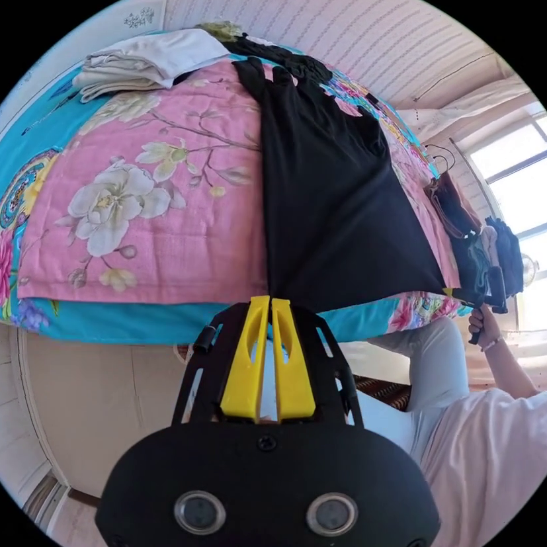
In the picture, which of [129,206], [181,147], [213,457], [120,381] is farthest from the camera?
[120,381]

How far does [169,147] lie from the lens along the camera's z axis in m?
0.222

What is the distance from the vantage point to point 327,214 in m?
0.308

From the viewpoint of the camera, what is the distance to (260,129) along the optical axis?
30.4 cm

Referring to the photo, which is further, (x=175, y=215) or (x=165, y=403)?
(x=165, y=403)

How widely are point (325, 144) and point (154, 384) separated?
3.396ft

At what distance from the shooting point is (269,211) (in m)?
0.262

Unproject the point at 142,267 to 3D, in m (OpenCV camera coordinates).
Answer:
(-0.153, -0.011, 0.189)

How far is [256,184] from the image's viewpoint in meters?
0.271

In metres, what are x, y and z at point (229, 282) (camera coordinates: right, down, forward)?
(-0.056, 0.010, 0.231)

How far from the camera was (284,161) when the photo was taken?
0.974 feet

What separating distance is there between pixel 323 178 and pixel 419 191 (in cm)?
65.7

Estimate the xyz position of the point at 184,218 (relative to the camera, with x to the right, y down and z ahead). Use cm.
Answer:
(-11.0, -7.0, 21.5)

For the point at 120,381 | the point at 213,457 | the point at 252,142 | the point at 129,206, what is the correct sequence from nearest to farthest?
the point at 213,457 → the point at 129,206 → the point at 252,142 → the point at 120,381

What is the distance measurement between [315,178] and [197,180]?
204 mm

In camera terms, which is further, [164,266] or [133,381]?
[133,381]

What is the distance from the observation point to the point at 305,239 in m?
0.277

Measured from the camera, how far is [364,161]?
1.442 ft

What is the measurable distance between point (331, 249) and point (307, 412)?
0.262 metres

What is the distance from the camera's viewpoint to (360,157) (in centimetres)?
43.4

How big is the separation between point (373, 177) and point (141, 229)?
0.513 m

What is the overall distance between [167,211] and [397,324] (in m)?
0.523

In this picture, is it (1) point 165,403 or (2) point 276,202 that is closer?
(2) point 276,202
